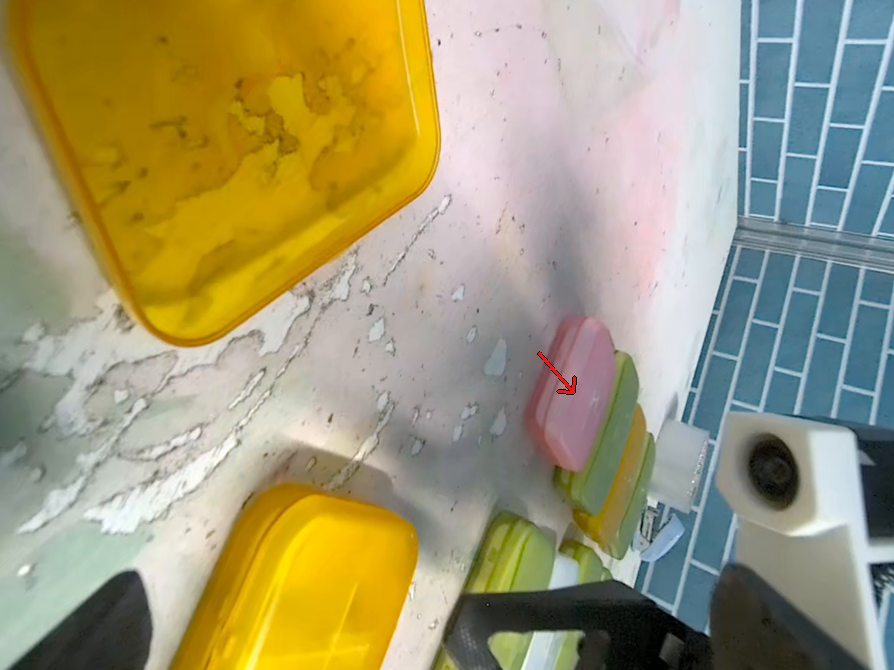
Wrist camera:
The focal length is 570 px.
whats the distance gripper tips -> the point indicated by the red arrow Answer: 9 inches.
